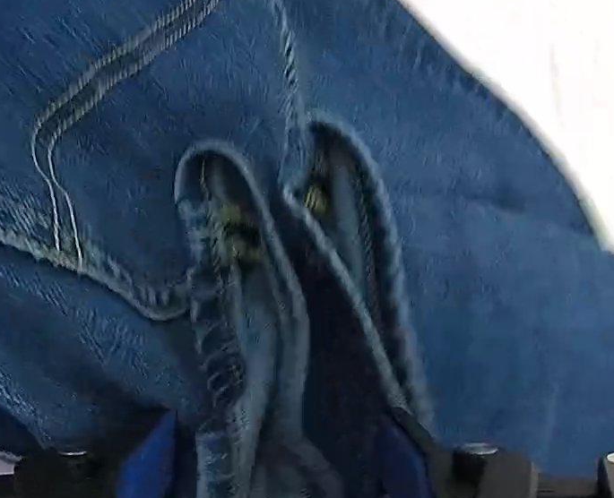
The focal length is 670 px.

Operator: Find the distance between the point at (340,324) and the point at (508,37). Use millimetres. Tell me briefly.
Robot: Looks like 232 mm.
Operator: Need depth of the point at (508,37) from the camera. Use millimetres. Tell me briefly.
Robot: Close to 334 mm.
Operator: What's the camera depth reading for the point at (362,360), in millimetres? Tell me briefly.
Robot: The camera is 173 mm from the point at (362,360).
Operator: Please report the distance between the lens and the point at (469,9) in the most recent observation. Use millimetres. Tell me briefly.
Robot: Looks like 306 mm.
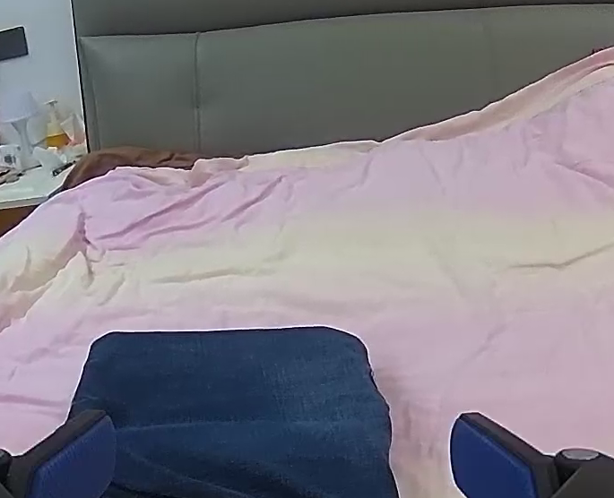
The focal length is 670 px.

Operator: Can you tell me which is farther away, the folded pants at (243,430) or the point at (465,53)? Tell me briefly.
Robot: Looks like the point at (465,53).
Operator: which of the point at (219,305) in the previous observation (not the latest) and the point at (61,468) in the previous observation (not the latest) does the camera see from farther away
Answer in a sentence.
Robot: My answer is the point at (219,305) in the previous observation (not the latest).
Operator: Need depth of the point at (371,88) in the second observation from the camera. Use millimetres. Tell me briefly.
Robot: 1345 mm or so.
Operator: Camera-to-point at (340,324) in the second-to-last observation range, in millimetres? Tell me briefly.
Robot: About 173 mm.
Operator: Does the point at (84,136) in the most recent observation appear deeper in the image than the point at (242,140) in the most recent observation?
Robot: yes
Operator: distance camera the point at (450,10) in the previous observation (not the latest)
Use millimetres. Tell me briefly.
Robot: Approximately 292 mm.
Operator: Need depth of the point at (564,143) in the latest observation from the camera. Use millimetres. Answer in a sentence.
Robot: The point at (564,143) in the latest observation sits about 1028 mm away.
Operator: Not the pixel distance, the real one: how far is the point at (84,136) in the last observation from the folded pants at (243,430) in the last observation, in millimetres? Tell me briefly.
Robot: Best guess: 1350 mm.
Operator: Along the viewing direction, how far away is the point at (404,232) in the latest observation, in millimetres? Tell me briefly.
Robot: 874 mm, roughly.
